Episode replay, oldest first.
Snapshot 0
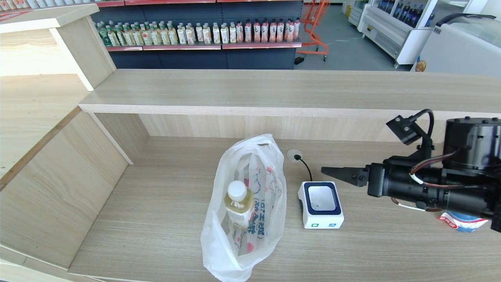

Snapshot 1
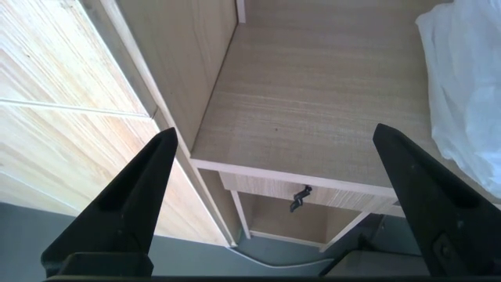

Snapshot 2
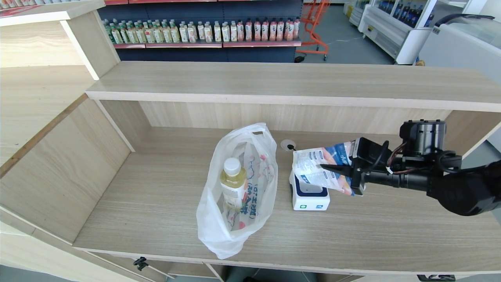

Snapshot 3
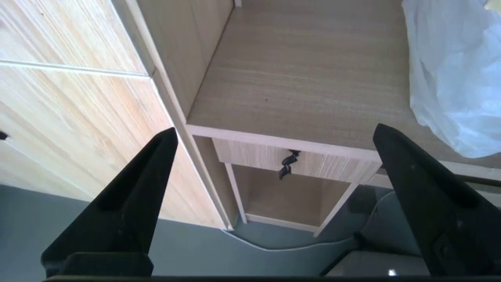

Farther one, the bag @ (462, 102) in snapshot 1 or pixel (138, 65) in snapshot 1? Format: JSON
{"value": "bag @ (462, 102) in snapshot 1"}
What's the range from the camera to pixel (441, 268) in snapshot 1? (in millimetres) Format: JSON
{"value_mm": 82}
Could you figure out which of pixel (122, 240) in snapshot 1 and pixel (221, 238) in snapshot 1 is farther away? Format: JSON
{"value": "pixel (221, 238) in snapshot 1"}
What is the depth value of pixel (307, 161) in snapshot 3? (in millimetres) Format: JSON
{"value_mm": 457}
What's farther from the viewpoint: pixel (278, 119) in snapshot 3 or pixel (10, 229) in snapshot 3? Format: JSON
{"value": "pixel (10, 229) in snapshot 3"}
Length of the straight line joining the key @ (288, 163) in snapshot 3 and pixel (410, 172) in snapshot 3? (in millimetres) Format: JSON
{"value_mm": 332}
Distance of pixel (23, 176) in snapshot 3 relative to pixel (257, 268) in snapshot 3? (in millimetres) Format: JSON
{"value_mm": 857}
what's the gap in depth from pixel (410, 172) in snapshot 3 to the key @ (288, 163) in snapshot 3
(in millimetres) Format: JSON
{"value_mm": 332}
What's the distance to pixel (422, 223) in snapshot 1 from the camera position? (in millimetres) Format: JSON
{"value_mm": 92}
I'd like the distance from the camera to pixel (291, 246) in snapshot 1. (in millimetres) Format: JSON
{"value_mm": 994}
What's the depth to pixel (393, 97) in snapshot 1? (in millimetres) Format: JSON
{"value_mm": 425}
